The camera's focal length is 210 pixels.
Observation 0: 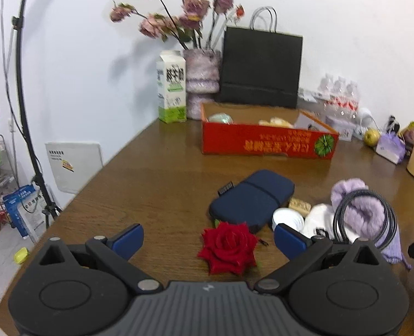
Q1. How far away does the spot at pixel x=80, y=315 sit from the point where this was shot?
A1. ~3.7 centimeters

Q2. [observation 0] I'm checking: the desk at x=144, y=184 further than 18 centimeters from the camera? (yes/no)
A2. yes

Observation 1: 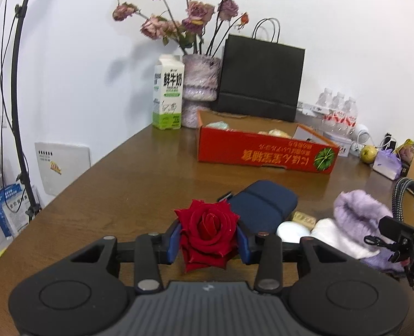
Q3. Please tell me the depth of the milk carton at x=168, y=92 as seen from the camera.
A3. ~56.5 centimeters

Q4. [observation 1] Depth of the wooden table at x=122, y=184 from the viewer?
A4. ~29.4 centimeters

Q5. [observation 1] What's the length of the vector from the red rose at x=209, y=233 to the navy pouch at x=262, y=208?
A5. ~11.3 centimeters

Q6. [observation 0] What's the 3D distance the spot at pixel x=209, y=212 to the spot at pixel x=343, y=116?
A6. ~71.5 centimeters

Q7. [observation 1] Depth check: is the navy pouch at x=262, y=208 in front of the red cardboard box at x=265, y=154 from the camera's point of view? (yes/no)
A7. yes

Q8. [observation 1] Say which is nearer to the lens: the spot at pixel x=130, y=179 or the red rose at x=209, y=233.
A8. the red rose at x=209, y=233

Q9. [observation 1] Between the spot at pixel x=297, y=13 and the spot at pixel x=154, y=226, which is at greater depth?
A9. the spot at pixel x=297, y=13

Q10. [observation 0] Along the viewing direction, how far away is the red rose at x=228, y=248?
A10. ~17.9 centimeters

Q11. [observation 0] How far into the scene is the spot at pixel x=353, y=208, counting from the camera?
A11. ~21.2 centimeters

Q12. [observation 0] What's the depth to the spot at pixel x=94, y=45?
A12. ~66.3 centimeters

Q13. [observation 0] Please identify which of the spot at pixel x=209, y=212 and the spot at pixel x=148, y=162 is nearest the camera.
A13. the spot at pixel x=209, y=212

